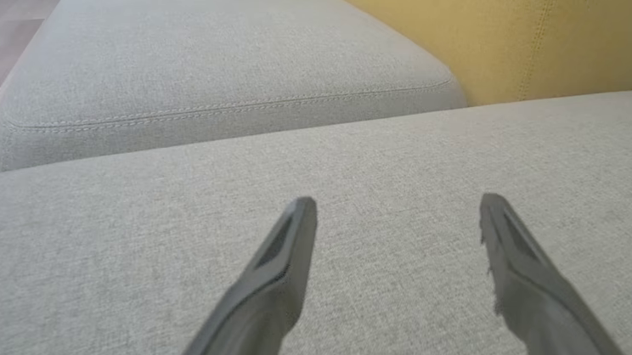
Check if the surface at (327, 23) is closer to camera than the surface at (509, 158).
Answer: No.
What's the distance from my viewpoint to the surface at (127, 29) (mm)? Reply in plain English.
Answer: The surface at (127, 29) appears at a camera distance of 570 millimeters.
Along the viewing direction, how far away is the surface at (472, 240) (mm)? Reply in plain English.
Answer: In this image, the depth of the surface at (472, 240) is roughly 199 millimeters.
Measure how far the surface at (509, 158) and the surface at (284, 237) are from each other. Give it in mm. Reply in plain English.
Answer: The estimated distance from the surface at (284, 237) to the surface at (509, 158) is 226 millimeters.
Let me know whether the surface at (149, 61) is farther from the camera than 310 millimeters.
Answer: Yes.
